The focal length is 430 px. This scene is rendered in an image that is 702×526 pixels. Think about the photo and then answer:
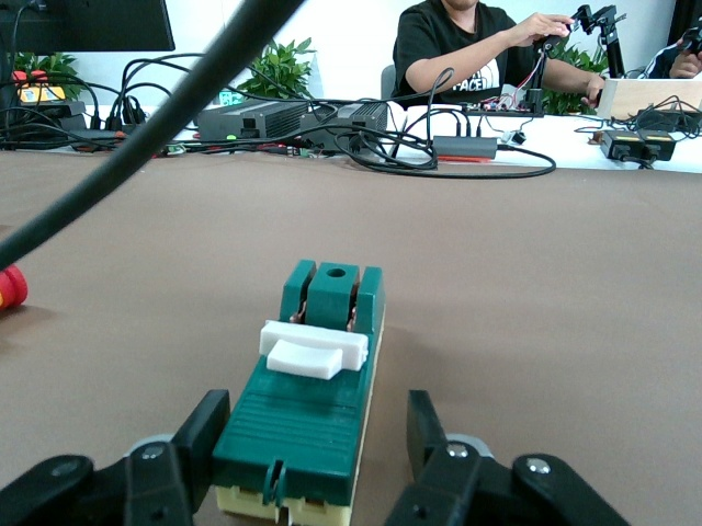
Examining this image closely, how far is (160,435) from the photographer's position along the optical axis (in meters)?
0.169

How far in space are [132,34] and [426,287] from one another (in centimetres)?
75.0

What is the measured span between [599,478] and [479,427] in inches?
1.75

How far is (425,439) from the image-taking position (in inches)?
4.83

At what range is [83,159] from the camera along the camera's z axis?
628 mm

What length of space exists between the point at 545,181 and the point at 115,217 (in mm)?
478

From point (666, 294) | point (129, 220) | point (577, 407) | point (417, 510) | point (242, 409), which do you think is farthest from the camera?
point (129, 220)

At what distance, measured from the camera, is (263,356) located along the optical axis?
0.167 metres

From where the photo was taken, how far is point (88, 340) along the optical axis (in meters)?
0.229

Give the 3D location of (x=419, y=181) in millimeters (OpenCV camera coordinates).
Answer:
(80, -105, 516)

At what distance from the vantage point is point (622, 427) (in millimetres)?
175

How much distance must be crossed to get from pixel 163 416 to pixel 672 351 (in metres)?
0.253

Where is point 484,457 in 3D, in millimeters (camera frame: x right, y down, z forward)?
(35, 51, 113)

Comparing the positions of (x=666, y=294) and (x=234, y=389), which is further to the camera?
(x=666, y=294)

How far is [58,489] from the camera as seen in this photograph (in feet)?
0.320

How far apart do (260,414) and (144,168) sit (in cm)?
52.7

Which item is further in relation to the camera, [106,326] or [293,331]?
[106,326]

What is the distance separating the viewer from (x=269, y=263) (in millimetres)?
314

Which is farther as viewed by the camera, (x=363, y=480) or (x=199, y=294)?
(x=199, y=294)

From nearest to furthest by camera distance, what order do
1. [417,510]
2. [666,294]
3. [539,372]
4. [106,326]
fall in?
[417,510] < [539,372] < [106,326] < [666,294]

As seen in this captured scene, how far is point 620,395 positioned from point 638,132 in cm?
70.3

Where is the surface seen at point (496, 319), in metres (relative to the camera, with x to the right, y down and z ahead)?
(0.083, 0.030, 0.247)

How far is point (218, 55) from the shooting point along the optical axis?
8.3 cm
